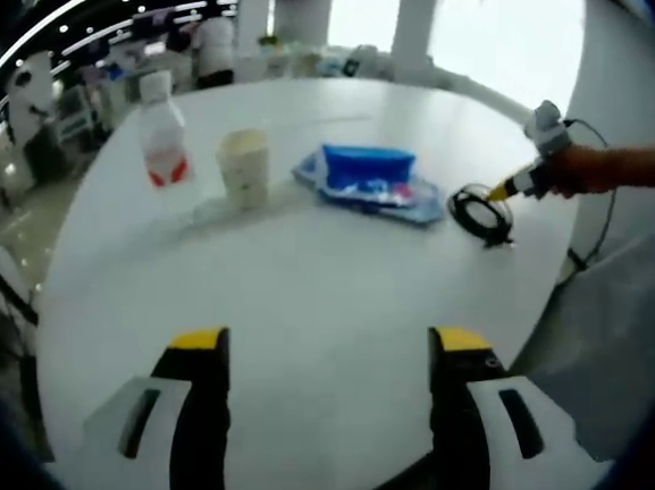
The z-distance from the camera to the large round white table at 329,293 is 0.214 m.
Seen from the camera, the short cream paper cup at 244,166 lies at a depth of 0.231 m.
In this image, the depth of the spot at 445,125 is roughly 0.648 m.
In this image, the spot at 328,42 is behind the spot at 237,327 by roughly 3.091 m.
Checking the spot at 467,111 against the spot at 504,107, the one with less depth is the spot at 467,111.
